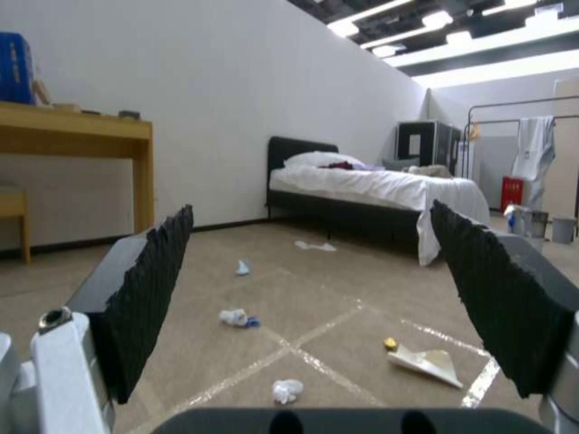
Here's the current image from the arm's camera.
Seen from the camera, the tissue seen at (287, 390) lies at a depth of 95.3 cm.
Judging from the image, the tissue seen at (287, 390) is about 10.6 cm long.
